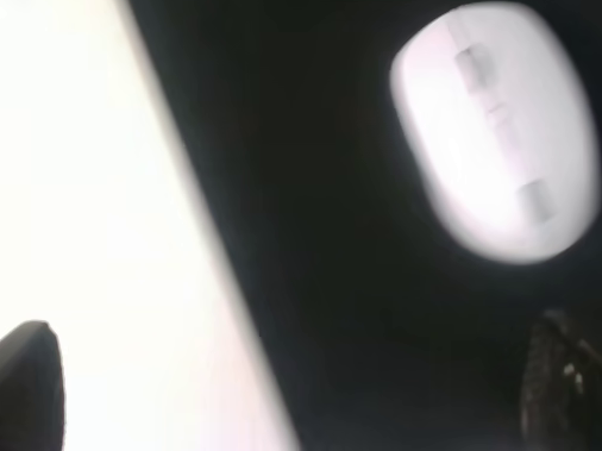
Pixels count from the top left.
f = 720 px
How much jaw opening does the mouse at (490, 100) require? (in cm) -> 6.6 cm.
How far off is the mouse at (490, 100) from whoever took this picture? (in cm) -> 25.9 cm.
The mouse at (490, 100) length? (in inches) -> 4.0 in.
